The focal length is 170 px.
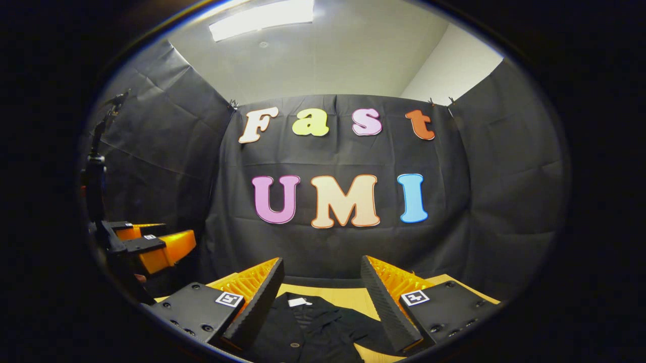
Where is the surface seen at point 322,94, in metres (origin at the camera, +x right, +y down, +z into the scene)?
(0.020, -0.854, 1.004)

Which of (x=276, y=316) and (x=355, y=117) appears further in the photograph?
(x=355, y=117)

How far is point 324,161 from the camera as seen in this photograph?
917 millimetres

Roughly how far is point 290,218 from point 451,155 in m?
1.09

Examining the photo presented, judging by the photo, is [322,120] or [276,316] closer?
[276,316]

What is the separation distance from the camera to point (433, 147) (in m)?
0.82

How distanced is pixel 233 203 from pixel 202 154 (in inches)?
16.95

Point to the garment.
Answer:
(313,328)

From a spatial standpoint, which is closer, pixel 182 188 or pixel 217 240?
pixel 182 188

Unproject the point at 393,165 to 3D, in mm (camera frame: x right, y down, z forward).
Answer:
(412, -203, 844)

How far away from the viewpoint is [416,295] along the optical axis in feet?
0.21

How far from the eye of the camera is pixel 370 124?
0.92m

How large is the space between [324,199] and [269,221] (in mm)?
340

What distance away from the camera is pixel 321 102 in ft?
3.25

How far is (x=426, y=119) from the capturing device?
2.802 feet

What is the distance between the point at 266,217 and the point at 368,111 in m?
1.00

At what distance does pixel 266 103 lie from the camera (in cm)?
104.9

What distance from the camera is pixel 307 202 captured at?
2.922 feet

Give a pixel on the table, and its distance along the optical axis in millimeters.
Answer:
(363, 297), 574 millimeters
